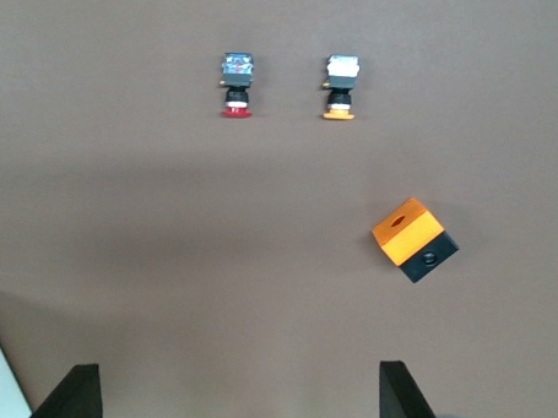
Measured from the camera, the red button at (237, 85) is 587 mm away.
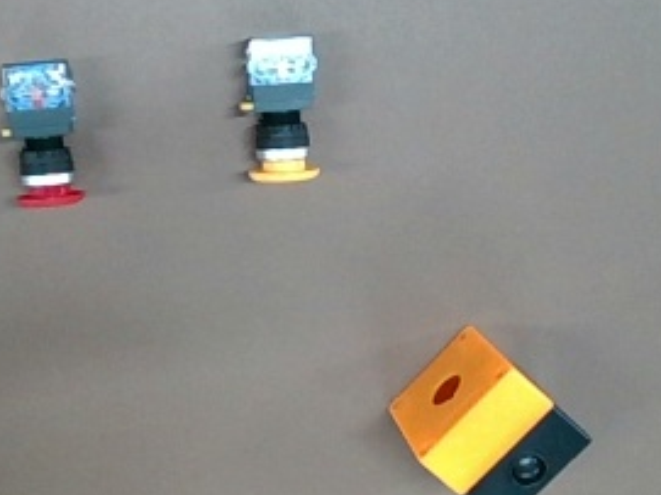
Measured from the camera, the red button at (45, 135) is 488 mm away.
